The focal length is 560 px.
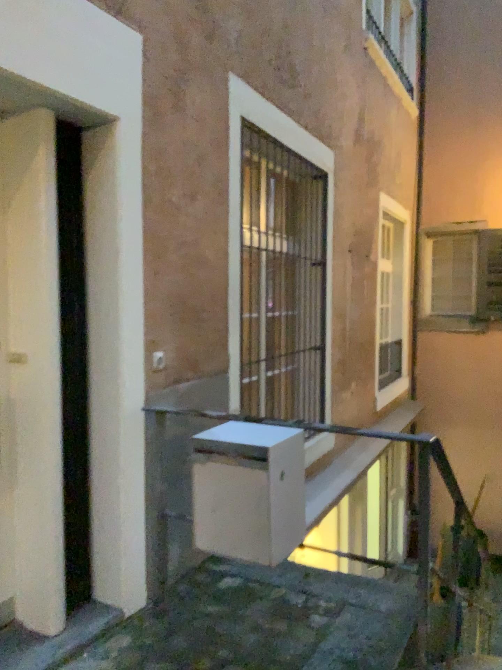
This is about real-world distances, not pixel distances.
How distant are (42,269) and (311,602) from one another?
5.94ft

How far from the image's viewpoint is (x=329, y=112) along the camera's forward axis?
4.55 meters

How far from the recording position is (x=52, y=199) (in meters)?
2.11

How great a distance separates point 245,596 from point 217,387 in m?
1.04

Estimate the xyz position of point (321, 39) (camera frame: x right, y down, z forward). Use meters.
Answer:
(0.56, -2.24, 4.38)

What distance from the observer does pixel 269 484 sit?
1828 mm

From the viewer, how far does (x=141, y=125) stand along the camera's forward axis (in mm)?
2387

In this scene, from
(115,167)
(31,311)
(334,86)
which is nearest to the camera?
(31,311)

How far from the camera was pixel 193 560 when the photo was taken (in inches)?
111

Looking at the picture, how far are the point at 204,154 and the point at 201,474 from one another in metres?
1.65

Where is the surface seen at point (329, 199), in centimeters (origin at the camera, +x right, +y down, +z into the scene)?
(65, -105, 459)

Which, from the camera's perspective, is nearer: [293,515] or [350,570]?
[293,515]

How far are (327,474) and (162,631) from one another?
233cm

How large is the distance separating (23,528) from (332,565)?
155 cm

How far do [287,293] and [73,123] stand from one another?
1979mm

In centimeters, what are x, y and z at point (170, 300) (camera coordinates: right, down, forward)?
(-37, -12, 262)

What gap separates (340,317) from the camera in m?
4.88

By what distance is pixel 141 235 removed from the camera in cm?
239

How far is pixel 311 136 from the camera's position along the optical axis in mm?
4215

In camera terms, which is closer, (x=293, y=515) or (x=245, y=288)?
(x=293, y=515)

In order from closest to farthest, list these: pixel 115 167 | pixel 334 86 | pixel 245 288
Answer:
pixel 115 167 < pixel 245 288 < pixel 334 86

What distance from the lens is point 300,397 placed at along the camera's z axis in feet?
13.6
